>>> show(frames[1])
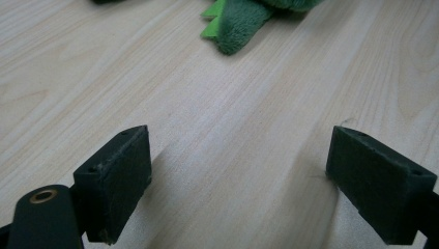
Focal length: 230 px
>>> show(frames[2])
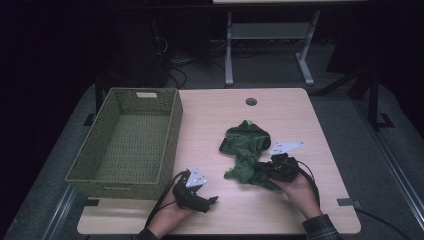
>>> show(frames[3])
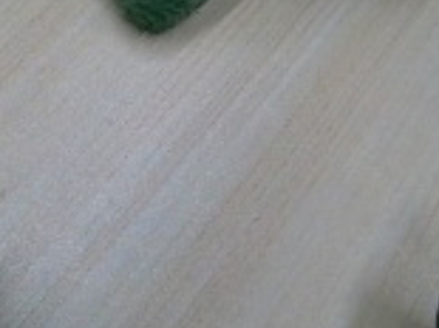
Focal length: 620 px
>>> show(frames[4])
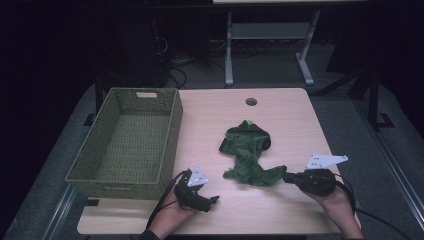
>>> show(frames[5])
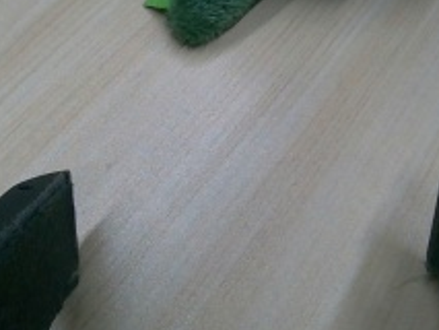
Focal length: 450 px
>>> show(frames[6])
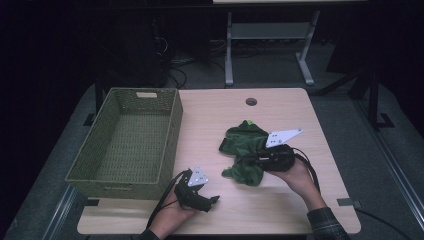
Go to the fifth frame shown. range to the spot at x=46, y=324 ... 2.9 inches
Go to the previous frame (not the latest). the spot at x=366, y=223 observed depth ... 4.3 inches
